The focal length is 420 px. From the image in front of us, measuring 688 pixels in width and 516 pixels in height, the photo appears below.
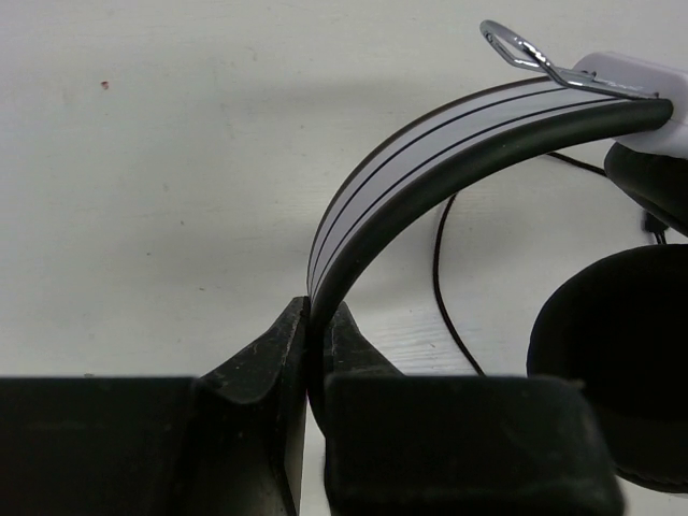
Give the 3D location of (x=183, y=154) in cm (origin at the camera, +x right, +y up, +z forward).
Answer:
(-11.6, 8.2, 31.9)

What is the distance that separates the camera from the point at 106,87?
312 millimetres

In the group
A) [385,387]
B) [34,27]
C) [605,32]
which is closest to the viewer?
[385,387]

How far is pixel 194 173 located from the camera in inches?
12.59

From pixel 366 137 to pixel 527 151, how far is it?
252 millimetres

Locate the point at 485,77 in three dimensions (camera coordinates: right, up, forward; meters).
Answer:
(0.122, 0.150, 0.343)

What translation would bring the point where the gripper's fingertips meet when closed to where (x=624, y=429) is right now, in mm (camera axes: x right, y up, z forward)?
(110, -44, 2)

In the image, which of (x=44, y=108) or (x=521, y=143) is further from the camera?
(x=44, y=108)

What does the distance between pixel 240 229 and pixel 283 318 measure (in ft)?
0.704

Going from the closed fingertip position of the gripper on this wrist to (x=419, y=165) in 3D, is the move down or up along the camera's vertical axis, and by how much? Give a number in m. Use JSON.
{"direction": "up", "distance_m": 0.041}

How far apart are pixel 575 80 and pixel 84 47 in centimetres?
34.0

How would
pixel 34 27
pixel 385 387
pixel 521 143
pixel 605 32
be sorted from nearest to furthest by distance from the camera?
pixel 385 387
pixel 521 143
pixel 34 27
pixel 605 32

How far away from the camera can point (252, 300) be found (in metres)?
0.327

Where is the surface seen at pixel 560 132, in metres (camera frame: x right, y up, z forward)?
(0.049, 0.028, 0.091)

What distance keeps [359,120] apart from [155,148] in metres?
0.158

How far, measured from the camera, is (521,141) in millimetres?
92

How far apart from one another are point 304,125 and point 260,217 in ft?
0.262

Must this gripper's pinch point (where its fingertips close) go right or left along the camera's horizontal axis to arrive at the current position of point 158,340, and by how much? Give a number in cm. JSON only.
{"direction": "left", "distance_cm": 12.9}

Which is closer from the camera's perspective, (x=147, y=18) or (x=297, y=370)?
(x=297, y=370)

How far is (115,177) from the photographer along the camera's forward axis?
31.4cm

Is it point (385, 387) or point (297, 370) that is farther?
point (297, 370)

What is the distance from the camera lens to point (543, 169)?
350mm

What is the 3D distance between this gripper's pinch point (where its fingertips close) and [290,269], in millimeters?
182

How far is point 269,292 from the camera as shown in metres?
0.328

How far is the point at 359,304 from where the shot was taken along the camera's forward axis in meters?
0.335

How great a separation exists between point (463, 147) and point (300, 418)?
0.076 m

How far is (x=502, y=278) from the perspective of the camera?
1.142 feet
